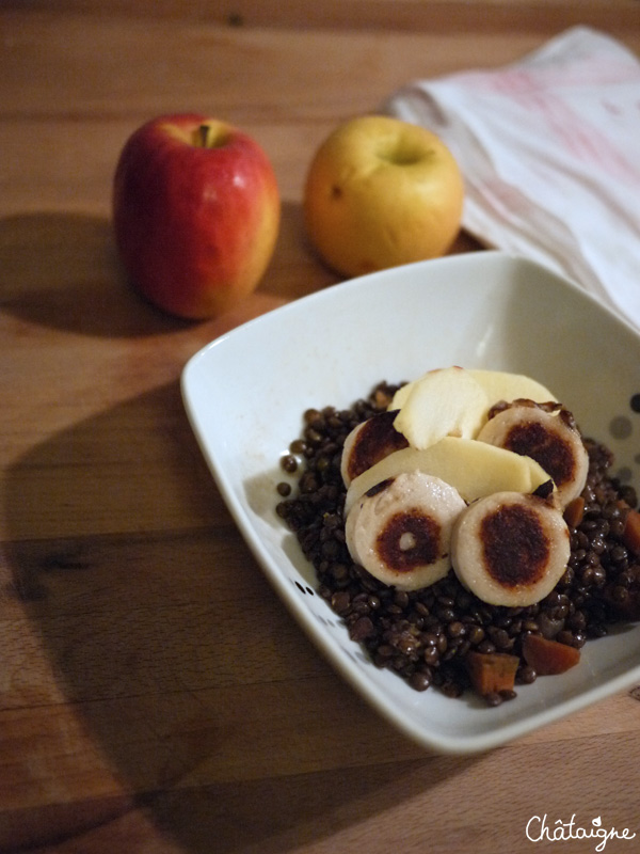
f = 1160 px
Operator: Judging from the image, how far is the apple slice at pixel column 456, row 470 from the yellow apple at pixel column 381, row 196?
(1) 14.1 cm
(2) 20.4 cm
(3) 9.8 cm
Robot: 1
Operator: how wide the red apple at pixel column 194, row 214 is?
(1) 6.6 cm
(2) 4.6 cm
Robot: 1
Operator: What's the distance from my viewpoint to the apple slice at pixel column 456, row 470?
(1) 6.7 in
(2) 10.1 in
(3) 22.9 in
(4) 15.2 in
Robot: 4
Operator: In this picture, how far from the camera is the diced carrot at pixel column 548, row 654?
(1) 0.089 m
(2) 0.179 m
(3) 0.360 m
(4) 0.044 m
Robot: 3
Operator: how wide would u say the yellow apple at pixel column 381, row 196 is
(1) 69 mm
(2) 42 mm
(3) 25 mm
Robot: 1
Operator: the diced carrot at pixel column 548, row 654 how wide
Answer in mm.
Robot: 11 mm.
